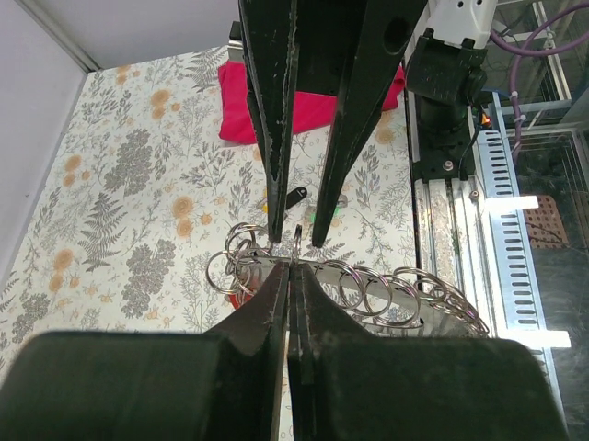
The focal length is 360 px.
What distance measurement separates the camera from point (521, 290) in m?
0.417

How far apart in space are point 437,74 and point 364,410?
0.461m

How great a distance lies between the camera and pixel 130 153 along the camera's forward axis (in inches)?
26.92

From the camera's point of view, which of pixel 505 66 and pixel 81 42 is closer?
pixel 505 66

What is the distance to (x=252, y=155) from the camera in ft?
1.979

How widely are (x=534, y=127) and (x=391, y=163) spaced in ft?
2.535

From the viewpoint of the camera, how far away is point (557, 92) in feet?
3.504

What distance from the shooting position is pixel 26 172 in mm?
715

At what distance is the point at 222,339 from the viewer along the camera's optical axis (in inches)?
1.34

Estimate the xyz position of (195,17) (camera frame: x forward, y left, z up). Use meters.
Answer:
(0.738, 0.211, 0.433)

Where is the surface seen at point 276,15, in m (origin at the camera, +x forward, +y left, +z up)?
(0.108, 0.006, 0.064)

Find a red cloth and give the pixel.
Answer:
[241, 105]

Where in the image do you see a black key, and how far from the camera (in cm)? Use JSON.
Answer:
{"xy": [294, 197], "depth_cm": 54.6}

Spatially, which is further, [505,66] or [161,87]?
[161,87]

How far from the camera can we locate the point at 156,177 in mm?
641

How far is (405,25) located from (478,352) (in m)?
0.107

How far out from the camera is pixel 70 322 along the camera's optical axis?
0.565 m

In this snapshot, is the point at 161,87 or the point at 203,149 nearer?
the point at 203,149

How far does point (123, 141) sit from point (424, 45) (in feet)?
1.883
